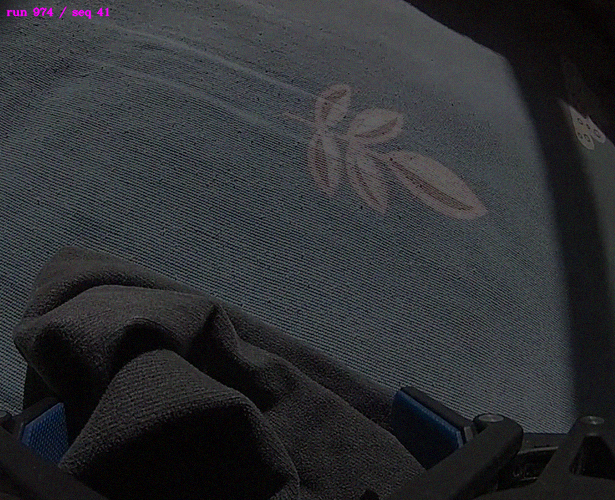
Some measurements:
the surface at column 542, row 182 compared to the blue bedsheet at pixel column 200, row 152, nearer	blue bedsheet at pixel column 200, row 152
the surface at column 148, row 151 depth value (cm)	19
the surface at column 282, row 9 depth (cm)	26
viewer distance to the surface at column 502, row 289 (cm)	23
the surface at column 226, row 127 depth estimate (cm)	21
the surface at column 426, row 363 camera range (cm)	20
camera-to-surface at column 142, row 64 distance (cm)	21
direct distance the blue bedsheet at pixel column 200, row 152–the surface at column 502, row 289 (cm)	16
